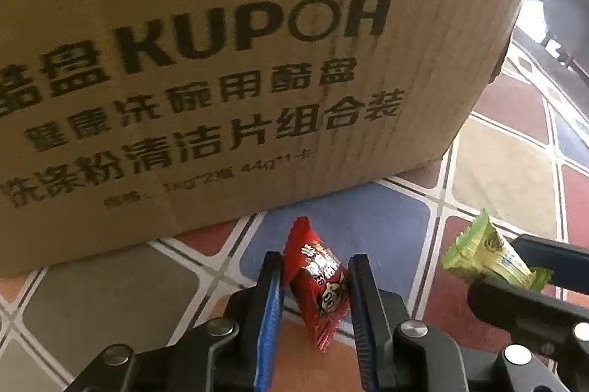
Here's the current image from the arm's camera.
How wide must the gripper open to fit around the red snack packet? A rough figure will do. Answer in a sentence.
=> I'd put it at 2 cm.
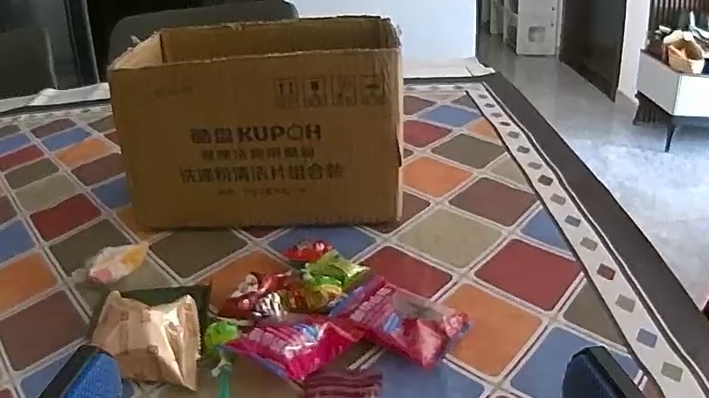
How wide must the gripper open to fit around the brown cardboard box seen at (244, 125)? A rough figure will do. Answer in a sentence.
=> I'd put it at 23 cm.
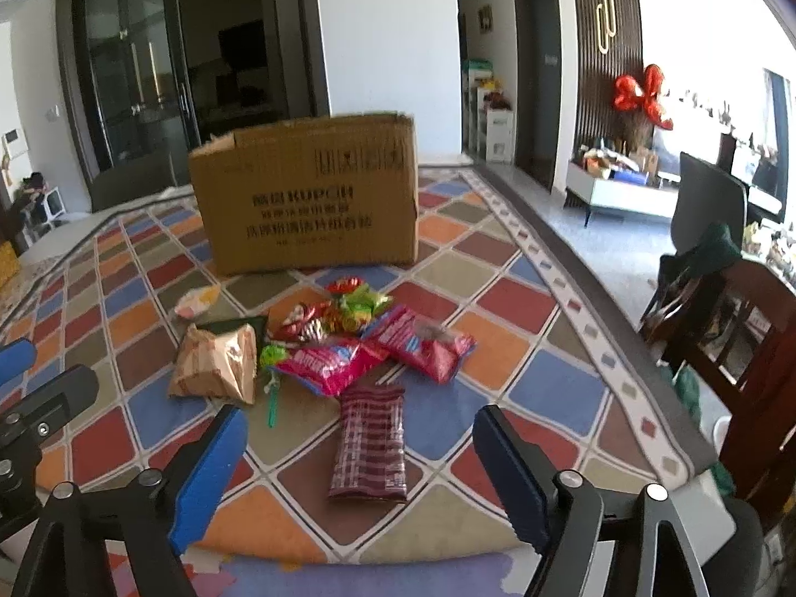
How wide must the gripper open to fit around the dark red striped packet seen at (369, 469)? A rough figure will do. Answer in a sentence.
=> I'd put it at 4 cm.
